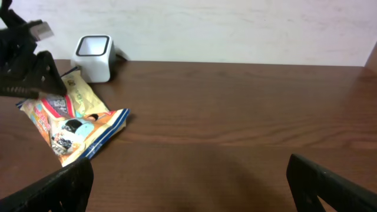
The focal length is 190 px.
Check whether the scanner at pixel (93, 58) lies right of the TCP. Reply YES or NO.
NO
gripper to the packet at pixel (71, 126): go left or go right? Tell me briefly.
Pretty sure it's left.
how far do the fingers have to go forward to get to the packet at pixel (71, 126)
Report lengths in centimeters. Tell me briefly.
16.9 centimeters forward.
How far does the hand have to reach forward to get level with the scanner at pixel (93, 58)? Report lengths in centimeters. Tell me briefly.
It's 36.9 centimeters.
